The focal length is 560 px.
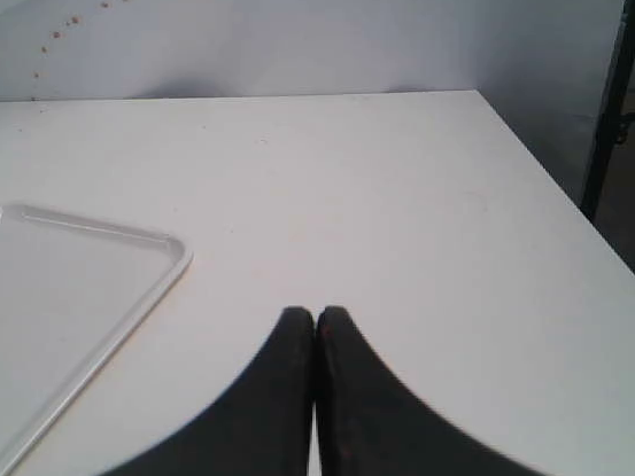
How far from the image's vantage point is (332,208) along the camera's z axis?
50.2cm

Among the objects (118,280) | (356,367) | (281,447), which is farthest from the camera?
(118,280)

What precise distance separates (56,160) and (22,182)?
0.166 ft

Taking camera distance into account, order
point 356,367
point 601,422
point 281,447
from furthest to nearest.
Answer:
point 601,422 > point 356,367 > point 281,447

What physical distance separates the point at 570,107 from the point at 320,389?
0.75 meters

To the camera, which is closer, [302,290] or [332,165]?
[302,290]

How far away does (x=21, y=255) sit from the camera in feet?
1.42

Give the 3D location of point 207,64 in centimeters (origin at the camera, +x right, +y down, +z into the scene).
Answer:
(-13.9, -21.8, 70.4)

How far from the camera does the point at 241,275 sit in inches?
16.59

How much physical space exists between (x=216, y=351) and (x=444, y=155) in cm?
34.1

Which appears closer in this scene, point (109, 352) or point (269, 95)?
point (109, 352)

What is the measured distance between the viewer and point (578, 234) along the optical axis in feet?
1.56

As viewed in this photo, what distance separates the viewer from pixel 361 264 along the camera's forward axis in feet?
1.43

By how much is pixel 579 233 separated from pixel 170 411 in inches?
13.85

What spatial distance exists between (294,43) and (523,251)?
39.5 centimetres

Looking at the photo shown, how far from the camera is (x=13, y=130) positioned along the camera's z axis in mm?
625

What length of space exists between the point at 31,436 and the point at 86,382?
0.135 feet

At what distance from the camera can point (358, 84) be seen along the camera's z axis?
72.9 centimetres

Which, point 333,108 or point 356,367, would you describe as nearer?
point 356,367

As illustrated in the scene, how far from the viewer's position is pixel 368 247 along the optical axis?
0.45 metres

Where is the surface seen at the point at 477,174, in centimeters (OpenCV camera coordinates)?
(15.6, -6.2, 55.6)

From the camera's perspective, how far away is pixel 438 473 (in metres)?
0.06

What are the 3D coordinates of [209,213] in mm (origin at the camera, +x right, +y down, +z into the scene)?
(-94, -21, 491)
